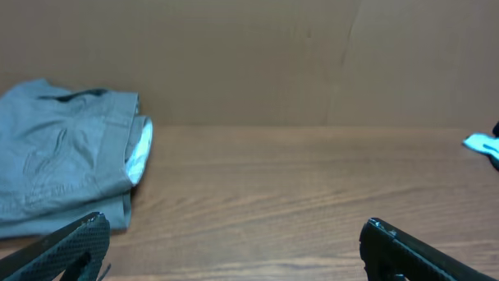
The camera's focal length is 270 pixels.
What distance separates the grey cloth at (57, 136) from the camera? Round it. Write numbers in words. forty-three centimetres
What's the horizontal offset of the grey cloth from the tool tip in this view? Round it. Write numbers in words. twenty-nine centimetres to the left
